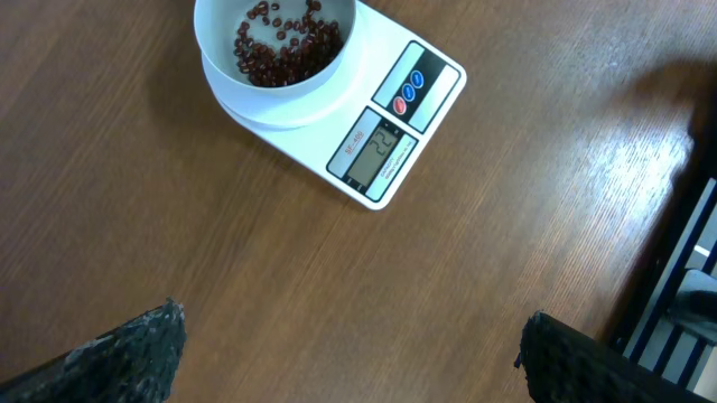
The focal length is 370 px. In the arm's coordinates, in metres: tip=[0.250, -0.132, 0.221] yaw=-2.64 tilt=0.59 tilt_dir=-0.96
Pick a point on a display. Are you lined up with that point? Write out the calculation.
Display: pixel (382, 141)
Where the gripper would land: (374, 272)
Error right in the picture ≈ 0.006 m
Error up in the picture ≈ 0.114 m
Picture right, in the arm's axes = (cos(yaw), sin(yaw)) = (cos(-2.64), sin(-2.64)) = (-0.877, -0.481)
Picture up, in the arm's axes = (-sin(yaw), cos(yaw)) = (0.481, -0.877)
Move = error right · picture right + error up · picture up = 0.006 · (-0.877, -0.481) + 0.114 · (0.481, -0.877) = (0.050, -0.103) m
Target = tip + move = (0.250, -0.132) + (0.050, -0.103) = (0.300, -0.235) m
Distance to move = √(0.050² + (-0.103)²) = 0.114 m
Lined up (within 0.02 m)? 0.114 ≥ 0.02, so no
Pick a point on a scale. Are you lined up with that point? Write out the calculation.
Scale: pixel (354, 128)
Where the gripper would land: (374, 272)
Error right in the picture ≈ -0.019 m
Error up in the picture ≈ 0.126 m
Picture right, in the arm's axes = (cos(yaw), sin(yaw)) = (cos(-2.64), sin(-2.64)) = (-0.877, -0.481)
Picture up, in the arm's axes = (-sin(yaw), cos(yaw)) = (0.481, -0.877)
Move = error right · picture right + error up · picture up = -0.019 · (-0.877, -0.481) + 0.126 · (0.481, -0.877) = (0.077, -0.101) m
Target = tip + move = (0.250, -0.132) + (0.077, -0.101) = (0.327, -0.233) m
Distance to move = √(0.077² + (-0.101)²) = 0.127 m
Lined up (within 0.02 m)? 0.127 ≥ 0.02, so no
